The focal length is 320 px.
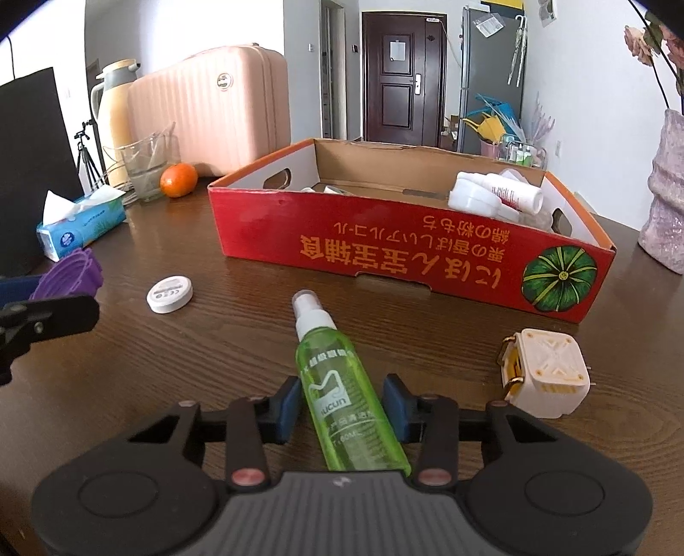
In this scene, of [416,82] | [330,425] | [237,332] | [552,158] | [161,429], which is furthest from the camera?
[416,82]

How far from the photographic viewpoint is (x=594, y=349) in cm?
18.5

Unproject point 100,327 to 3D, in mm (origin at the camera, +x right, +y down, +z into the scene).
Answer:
(-207, 16, 213)

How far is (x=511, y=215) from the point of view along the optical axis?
221 millimetres

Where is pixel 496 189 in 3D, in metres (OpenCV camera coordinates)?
(0.147, -0.115, 0.266)

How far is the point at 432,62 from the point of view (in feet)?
10.674

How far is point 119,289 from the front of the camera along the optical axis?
25.5 centimetres

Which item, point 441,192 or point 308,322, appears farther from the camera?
point 441,192

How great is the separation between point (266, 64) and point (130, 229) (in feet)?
1.084

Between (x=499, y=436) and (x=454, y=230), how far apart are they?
0.157 meters

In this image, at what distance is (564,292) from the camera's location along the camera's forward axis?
19.4cm

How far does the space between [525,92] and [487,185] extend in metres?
2.726

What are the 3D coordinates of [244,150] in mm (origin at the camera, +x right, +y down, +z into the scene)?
(-158, -252, 446)

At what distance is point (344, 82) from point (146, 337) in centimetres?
408.2

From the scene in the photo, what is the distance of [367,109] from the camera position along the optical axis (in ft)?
13.126

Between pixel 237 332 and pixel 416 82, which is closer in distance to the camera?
pixel 237 332

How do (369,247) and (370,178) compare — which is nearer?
(369,247)

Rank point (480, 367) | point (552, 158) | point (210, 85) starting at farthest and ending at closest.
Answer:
point (552, 158)
point (210, 85)
point (480, 367)

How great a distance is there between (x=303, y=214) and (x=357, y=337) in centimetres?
9.9

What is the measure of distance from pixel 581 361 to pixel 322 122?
3.637 metres

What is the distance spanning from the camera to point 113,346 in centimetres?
19.7

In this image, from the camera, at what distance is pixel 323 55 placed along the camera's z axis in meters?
2.653

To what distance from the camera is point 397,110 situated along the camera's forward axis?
3872 millimetres
